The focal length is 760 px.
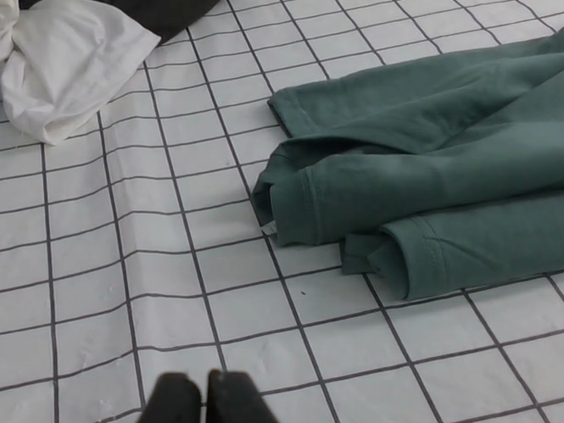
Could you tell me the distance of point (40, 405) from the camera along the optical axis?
1.298ft

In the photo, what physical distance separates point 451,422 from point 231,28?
445mm

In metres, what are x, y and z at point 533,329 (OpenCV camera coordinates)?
(0.132, 0.063, 0.424)

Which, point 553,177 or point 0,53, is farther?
point 0,53

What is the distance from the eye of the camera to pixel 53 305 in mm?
451

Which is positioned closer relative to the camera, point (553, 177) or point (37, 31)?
point (553, 177)

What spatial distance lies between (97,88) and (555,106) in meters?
0.338

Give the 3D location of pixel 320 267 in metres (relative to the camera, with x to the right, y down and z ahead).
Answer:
(0.023, 0.034, 0.466)

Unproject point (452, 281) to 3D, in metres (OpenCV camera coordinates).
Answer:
(0.091, 0.038, 0.428)

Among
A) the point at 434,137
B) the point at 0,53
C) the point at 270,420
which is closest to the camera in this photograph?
the point at 270,420

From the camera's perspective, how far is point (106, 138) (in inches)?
22.84

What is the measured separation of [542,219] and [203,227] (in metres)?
0.202

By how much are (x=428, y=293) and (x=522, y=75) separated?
197 millimetres

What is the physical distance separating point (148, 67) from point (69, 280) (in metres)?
0.259

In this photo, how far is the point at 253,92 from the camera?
623 millimetres

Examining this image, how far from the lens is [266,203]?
1.648ft

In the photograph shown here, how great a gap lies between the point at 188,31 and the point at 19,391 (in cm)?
40.9

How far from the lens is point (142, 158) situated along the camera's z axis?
1.822ft

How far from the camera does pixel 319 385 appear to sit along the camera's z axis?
1.312 ft

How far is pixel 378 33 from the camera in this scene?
0.687m

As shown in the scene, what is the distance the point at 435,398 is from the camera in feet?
1.288

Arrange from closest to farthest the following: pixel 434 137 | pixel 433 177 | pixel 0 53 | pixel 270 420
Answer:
pixel 270 420 → pixel 433 177 → pixel 434 137 → pixel 0 53

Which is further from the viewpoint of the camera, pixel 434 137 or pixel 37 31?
pixel 37 31
